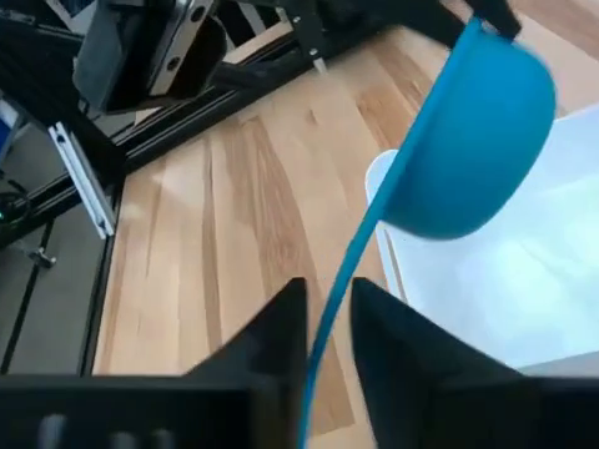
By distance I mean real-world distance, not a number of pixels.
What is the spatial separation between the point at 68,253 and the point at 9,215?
68.40 inches

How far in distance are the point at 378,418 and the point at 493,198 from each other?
0.06 meters

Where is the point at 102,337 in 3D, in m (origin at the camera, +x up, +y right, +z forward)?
(-0.110, -0.191, 0.382)

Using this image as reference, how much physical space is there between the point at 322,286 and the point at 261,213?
0.11 meters

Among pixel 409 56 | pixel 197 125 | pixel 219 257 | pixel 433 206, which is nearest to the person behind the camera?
pixel 433 206

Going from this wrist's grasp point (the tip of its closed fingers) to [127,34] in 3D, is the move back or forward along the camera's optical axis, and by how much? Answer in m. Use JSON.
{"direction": "forward", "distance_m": 0.027}

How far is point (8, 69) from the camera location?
1.425 ft

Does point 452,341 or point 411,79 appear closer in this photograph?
point 452,341

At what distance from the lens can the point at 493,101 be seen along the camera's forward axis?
0.283 ft

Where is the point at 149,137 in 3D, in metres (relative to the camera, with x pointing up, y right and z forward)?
(0.126, -0.219, 0.579)

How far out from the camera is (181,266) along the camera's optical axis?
0.39 meters

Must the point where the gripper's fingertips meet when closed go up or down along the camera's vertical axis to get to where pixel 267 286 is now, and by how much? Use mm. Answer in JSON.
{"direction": "down", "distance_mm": 31}

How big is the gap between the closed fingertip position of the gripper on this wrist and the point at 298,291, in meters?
0.02

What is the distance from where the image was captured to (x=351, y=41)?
474mm

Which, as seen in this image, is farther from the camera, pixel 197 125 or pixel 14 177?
pixel 14 177

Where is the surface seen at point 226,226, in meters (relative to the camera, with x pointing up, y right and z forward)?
(-0.002, -0.072, 0.396)

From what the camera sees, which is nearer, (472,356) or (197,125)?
(472,356)

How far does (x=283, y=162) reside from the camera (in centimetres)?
41.6

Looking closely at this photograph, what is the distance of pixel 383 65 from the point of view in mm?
438

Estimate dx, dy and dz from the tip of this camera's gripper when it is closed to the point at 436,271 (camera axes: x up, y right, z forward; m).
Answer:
(-0.012, 0.083, 0.160)

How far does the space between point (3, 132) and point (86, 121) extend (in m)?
2.84

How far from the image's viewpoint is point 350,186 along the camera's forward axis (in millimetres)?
354

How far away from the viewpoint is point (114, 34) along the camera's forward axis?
13.7 centimetres

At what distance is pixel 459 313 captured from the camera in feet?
0.81

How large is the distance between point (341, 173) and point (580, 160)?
182mm

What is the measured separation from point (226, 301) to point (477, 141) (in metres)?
0.28

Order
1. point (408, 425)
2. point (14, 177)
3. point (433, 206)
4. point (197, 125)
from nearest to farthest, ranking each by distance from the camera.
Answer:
point (408, 425) < point (433, 206) < point (197, 125) < point (14, 177)
